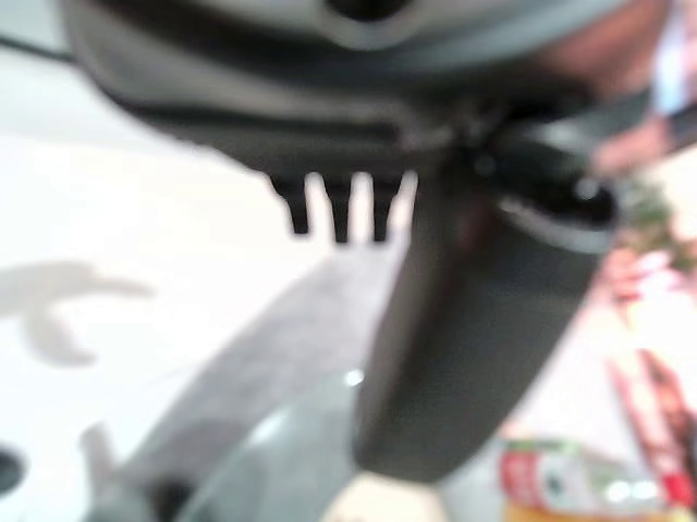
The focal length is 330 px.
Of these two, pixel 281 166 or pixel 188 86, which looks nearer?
pixel 188 86

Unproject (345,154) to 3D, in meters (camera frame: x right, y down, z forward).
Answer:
(-0.003, -0.022, 0.061)

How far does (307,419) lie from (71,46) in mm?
273

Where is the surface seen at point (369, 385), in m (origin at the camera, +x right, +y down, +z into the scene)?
(0.001, 0.025, 0.076)

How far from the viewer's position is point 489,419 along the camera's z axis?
2.47 inches

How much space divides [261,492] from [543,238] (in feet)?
0.864

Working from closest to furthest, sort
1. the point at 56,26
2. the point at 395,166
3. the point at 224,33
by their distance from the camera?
the point at 224,33 → the point at 395,166 → the point at 56,26

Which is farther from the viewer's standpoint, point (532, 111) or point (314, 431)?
point (314, 431)

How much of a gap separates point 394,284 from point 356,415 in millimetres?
38

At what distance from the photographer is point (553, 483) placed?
0.359 metres

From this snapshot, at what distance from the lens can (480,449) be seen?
7.0 cm

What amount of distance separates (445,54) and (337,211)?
12.6 centimetres

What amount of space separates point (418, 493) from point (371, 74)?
0.371 m

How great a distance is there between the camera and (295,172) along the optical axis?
7.6 centimetres

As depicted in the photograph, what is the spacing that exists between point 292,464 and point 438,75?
277 millimetres

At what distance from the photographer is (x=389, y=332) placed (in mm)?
68

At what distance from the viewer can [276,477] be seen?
24.1cm

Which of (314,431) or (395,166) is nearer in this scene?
(395,166)

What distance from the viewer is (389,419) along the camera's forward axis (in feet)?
0.226

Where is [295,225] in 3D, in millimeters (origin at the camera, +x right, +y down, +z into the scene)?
(-36, -25, 172)

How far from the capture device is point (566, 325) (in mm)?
52

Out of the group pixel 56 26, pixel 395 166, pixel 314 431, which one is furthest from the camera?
pixel 56 26

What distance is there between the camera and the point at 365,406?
0.077 metres
